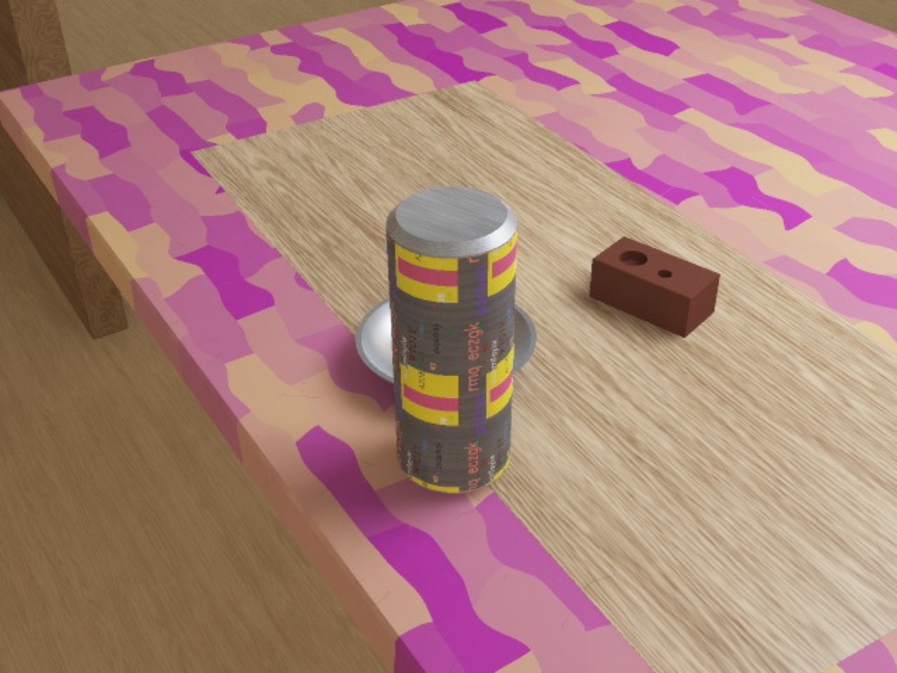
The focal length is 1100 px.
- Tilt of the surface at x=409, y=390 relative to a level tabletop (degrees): 90
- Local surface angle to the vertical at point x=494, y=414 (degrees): 0
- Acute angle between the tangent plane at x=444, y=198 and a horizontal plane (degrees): 0
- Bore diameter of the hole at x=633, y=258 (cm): 1.6
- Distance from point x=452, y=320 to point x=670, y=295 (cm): 19.1
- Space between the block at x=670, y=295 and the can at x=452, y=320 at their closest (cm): 12.8
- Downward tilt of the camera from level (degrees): 36
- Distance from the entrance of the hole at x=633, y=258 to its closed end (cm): 0.6
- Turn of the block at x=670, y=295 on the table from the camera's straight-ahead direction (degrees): 49
